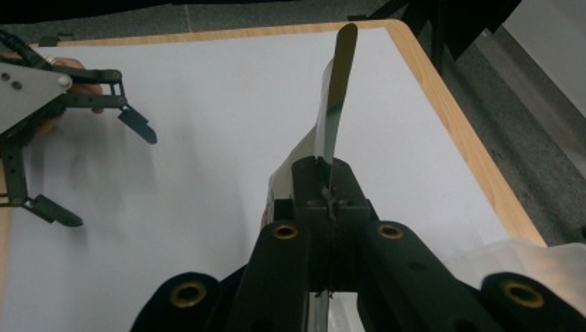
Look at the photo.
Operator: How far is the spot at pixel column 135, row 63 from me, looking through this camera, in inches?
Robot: It's roughly 15.2 inches from the lens.
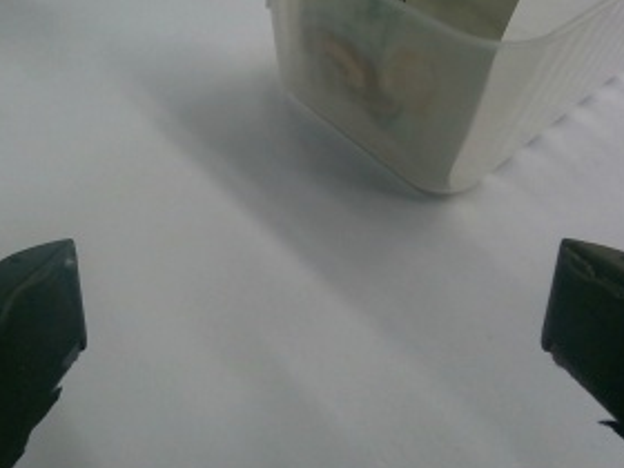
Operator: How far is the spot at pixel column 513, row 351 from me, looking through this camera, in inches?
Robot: It's roughly 7.9 inches from the lens.
